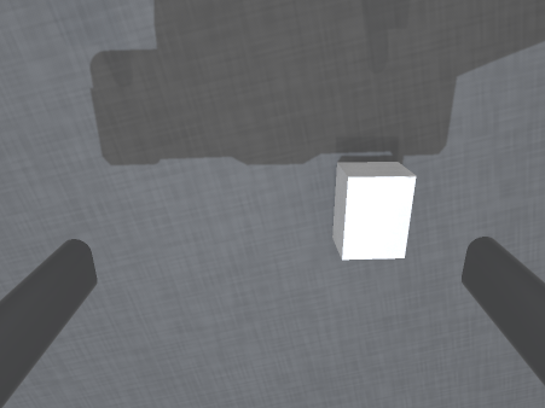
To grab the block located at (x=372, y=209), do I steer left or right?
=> right
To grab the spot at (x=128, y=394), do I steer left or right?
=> left
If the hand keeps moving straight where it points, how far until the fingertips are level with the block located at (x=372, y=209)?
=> about 6.9 centimetres
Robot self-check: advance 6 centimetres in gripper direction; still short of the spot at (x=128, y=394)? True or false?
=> true
